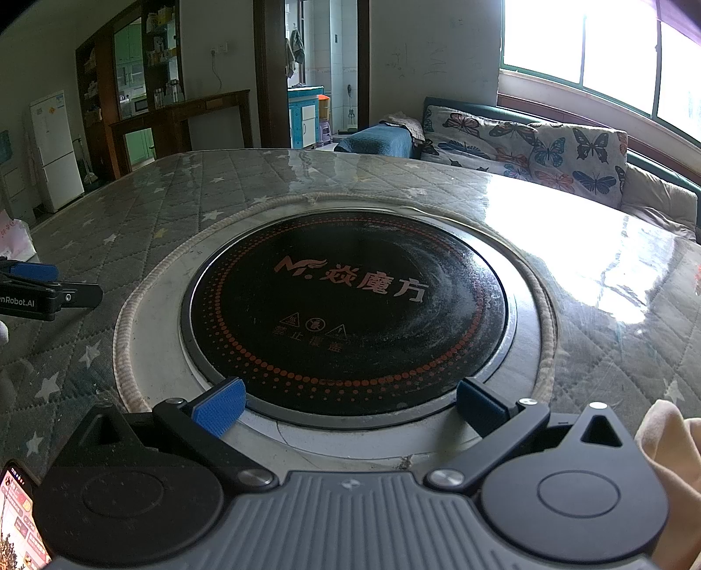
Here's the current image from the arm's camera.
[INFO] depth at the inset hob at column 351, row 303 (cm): 21.0
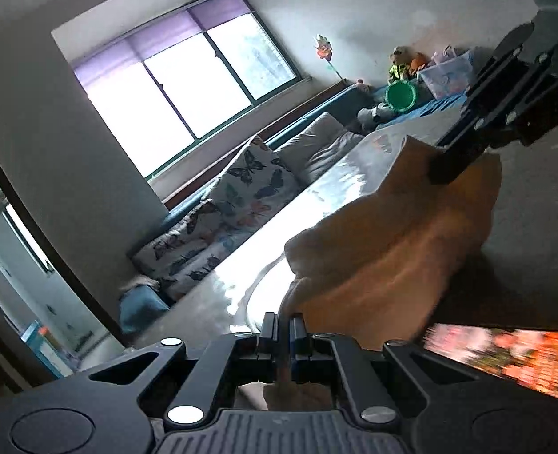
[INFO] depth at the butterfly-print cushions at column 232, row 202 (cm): 204.5
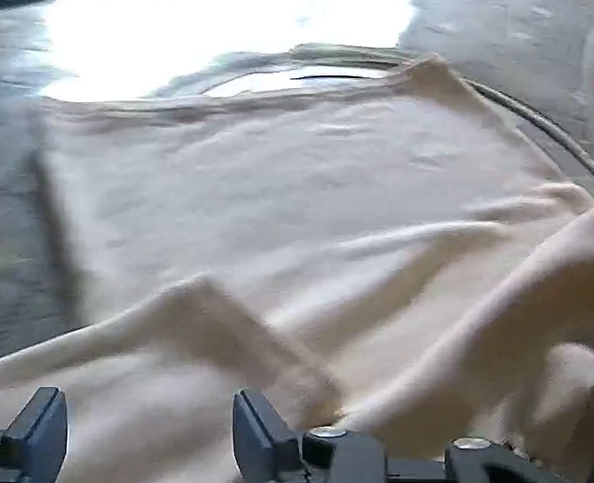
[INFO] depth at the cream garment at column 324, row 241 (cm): 30.6
